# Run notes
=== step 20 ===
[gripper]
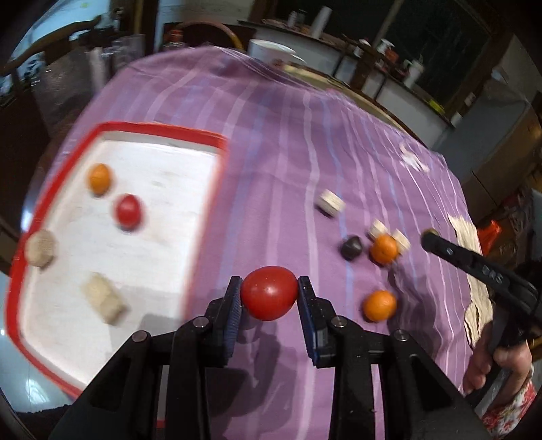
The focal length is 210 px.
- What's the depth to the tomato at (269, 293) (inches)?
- Approximately 4.0 in.
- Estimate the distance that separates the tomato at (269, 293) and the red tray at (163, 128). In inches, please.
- 9.4 in or so.
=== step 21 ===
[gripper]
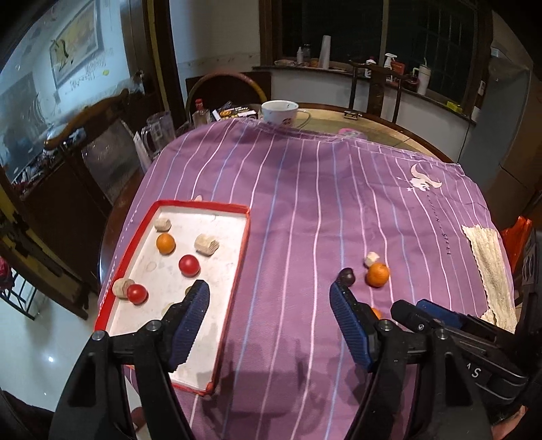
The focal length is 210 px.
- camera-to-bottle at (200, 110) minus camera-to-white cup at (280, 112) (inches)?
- The bottle at (200, 110) is 5.6 in farther back.
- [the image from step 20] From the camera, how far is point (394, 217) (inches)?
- It's about 11.3 in away.
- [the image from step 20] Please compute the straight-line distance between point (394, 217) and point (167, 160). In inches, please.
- I'd say 13.1 in.
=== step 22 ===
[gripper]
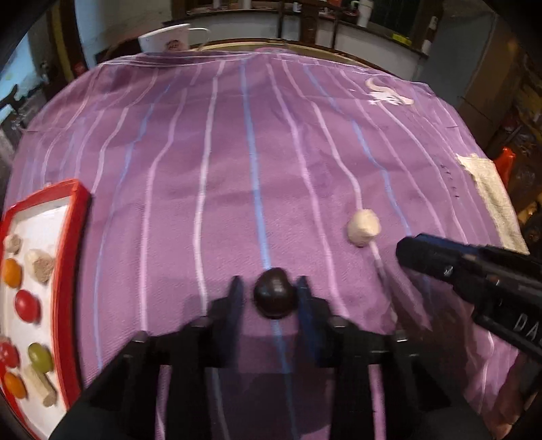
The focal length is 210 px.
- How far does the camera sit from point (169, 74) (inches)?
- I'd estimate 10.7 in.
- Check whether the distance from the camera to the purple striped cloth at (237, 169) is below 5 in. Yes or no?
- No.
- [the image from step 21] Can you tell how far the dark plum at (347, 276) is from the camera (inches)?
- 11.0 in, roughly.
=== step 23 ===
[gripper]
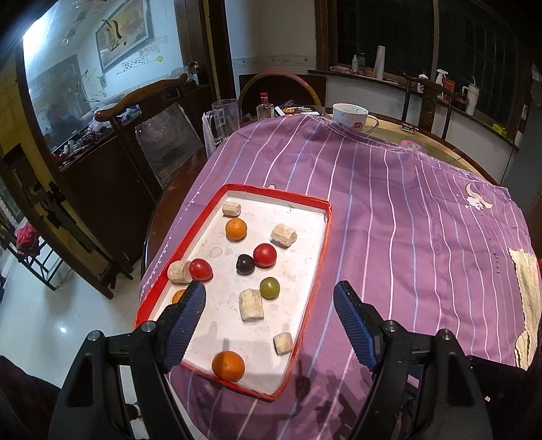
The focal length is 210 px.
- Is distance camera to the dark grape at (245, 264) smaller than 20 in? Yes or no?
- Yes.
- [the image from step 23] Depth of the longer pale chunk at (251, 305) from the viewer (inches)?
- I'd estimate 9.1 in.
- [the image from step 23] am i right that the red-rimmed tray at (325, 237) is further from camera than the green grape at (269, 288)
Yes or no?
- Yes.
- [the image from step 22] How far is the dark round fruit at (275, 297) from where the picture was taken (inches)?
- About 4.3 in from the camera.
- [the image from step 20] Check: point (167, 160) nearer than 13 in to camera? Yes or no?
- Yes.
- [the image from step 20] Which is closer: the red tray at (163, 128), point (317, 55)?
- The closer one is the red tray at (163, 128).
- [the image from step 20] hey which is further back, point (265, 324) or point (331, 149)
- Point (331, 149), it's more distant.
